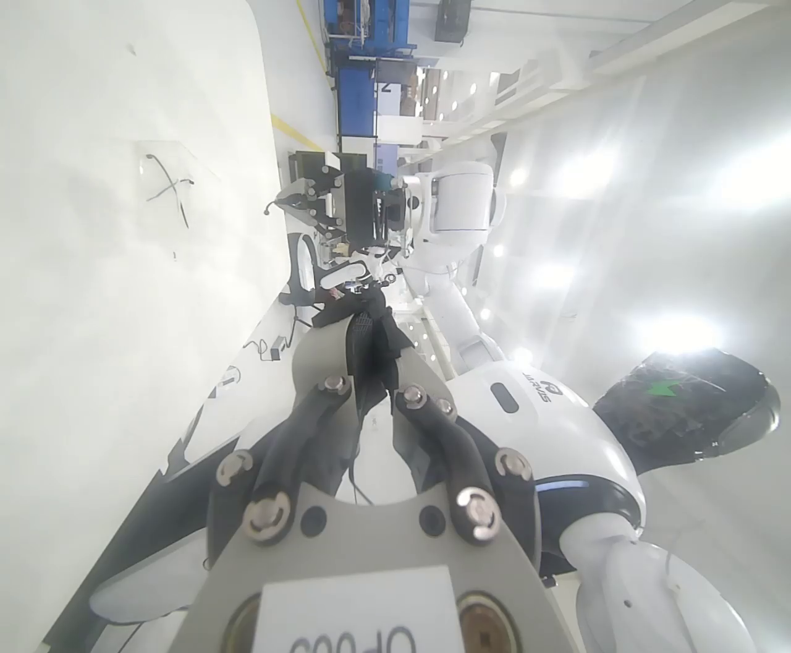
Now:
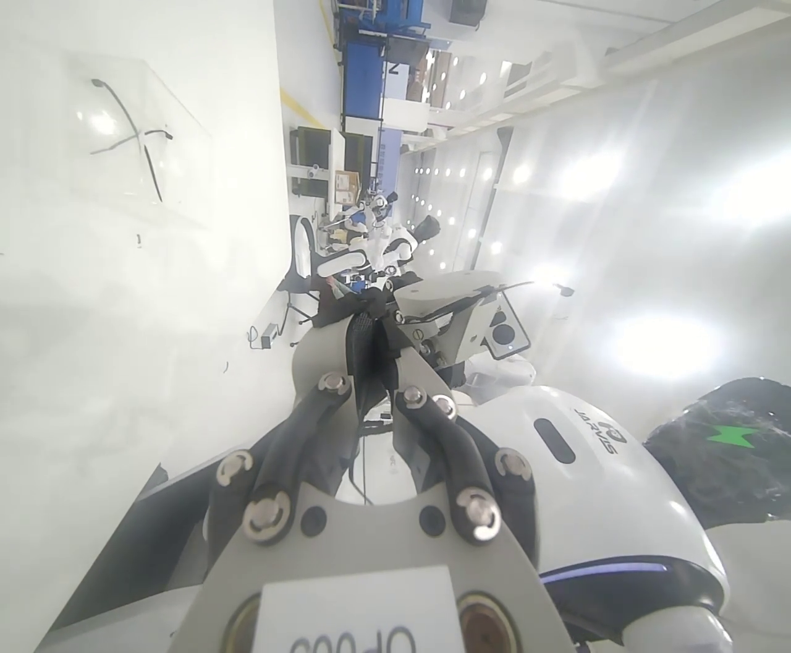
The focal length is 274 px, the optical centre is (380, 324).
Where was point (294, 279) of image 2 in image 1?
[299, 292]
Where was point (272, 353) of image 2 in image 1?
[281, 364]
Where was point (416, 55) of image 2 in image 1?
[406, 74]
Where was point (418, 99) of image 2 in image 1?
[411, 113]
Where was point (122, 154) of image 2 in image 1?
[163, 199]
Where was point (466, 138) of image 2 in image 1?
[461, 146]
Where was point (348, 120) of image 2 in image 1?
[344, 139]
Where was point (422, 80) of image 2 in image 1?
[415, 95]
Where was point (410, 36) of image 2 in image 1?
[398, 58]
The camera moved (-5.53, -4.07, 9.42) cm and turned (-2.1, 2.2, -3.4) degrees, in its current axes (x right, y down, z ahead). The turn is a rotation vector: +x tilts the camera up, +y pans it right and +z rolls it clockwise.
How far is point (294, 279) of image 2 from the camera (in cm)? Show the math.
In image 1: (299, 292)
Lens distortion: small
With the camera's turn undone = (299, 292) rotated by (2.1, -2.2, 3.4) degrees = (289, 276)
Shift in x = 289 − 294 = -5 px, too small to triangulate
Depth by eye ≈ 254.6 cm
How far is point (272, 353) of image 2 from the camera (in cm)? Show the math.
In image 1: (281, 364)
Lens distortion: small
With the camera's turn undone = (281, 364) rotated by (2.1, -2.2, 3.4) degrees = (267, 348)
Shift in x = 267 − 272 = -5 px, too small to triangulate
Depth by eye ≈ 274.1 cm
